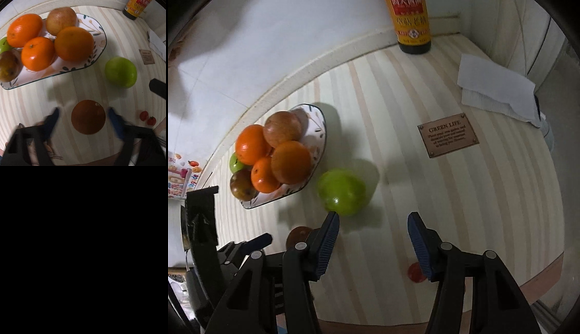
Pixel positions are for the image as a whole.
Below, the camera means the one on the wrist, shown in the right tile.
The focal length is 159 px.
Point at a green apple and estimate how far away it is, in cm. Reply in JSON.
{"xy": [342, 191], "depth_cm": 15.8}
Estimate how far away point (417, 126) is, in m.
0.20
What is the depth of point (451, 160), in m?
0.18
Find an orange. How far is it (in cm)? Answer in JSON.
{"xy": [298, 233], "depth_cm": 17.6}
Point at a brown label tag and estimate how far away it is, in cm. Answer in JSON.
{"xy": [447, 135], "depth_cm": 18.3}
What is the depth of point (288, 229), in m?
0.23
